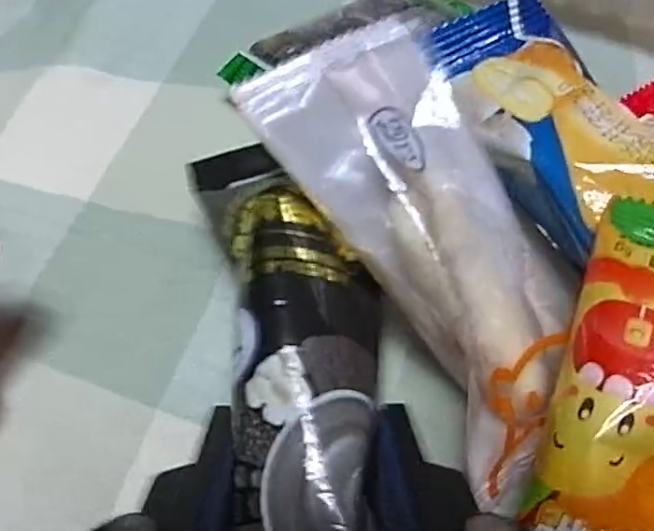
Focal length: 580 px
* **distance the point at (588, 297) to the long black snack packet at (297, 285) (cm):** 5.7
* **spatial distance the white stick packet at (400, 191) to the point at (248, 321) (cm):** 4.0
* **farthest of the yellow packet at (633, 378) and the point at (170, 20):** point at (170, 20)
